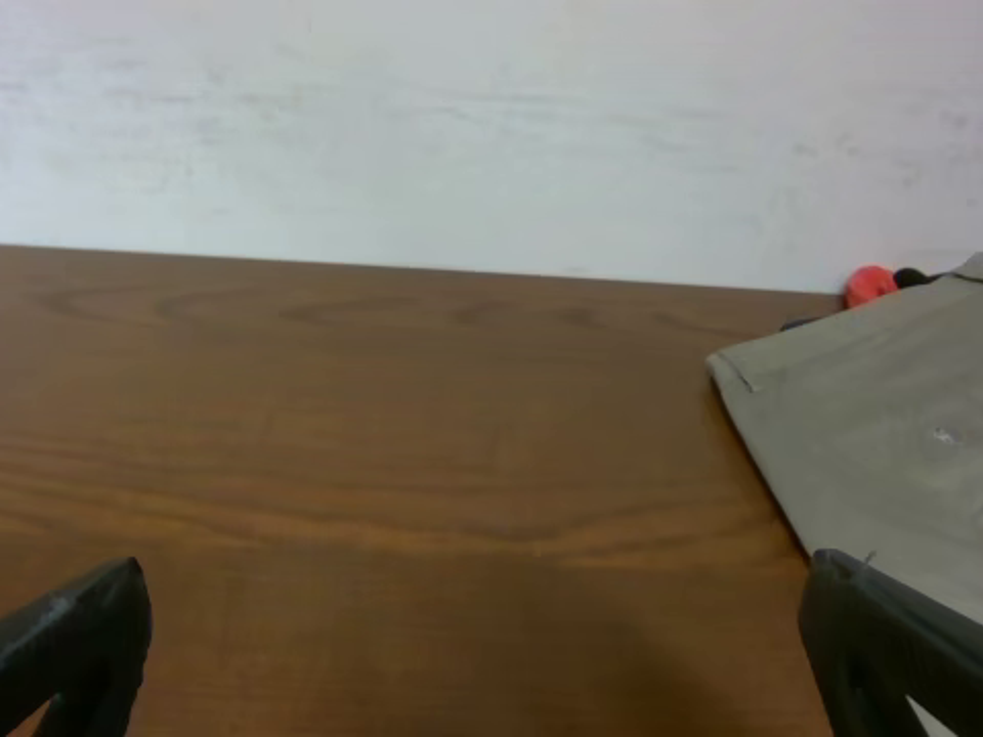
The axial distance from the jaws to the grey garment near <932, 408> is 273 millimetres.
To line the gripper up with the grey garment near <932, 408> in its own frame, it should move 271 millimetres right and 113 millimetres down.
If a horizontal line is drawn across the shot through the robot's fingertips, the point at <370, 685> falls below it.
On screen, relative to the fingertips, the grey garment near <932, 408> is higher.
